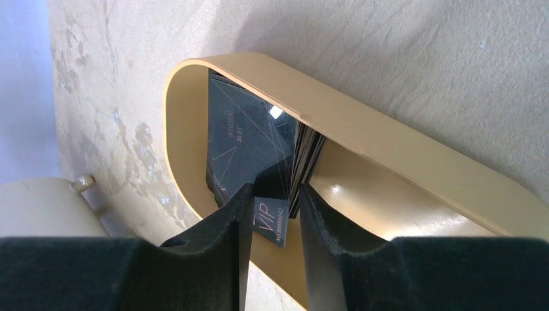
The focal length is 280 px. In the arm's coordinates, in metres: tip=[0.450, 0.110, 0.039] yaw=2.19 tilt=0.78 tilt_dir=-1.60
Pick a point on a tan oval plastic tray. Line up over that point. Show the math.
Tan oval plastic tray: pixel (395, 158)
Spot straight below the gripper: (276, 188)
Gap right in the picture ≈ 0.059 m
Gap up in the picture ≈ 0.040 m
Picture right, in the arm's axes = (cos(yaw), sin(yaw)) = (cos(2.19), sin(2.19)) = (-0.580, 0.814)
Picture up, in the arm's axes = (-sin(yaw), cos(yaw)) = (-0.814, -0.580)
Move = gap right × picture right + gap up × picture up = 0.059 × (-0.580, 0.814) + 0.040 × (-0.814, -0.580) = (-0.067, 0.025) m
Goal = tip + move = (0.450, 0.110) + (-0.067, 0.025) = (0.383, 0.135) m
Distance to move = √((-0.067)² + 0.025²) = 0.072 m
Lined up before moving (within 0.02 m)? 0.072 ≥ 0.02, so no
